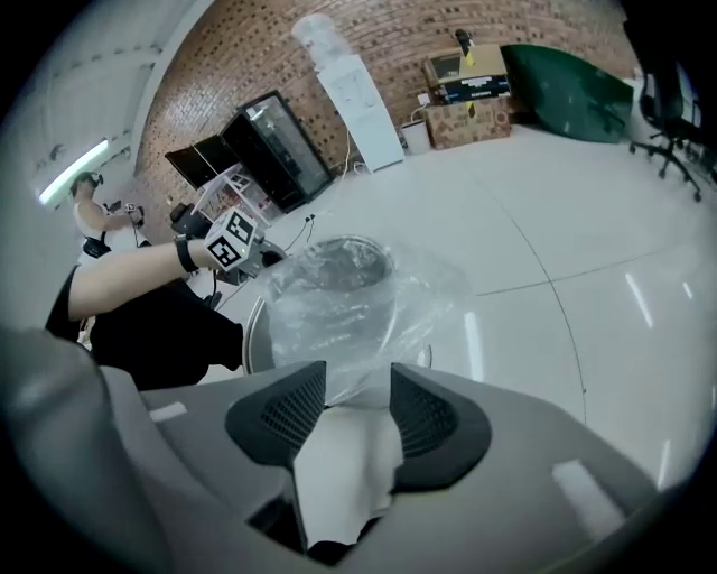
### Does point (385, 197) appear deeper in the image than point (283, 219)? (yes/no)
No

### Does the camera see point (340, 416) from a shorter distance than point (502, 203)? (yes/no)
Yes

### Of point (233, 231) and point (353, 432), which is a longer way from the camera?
Point (353, 432)

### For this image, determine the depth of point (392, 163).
Approximately 115.8 cm

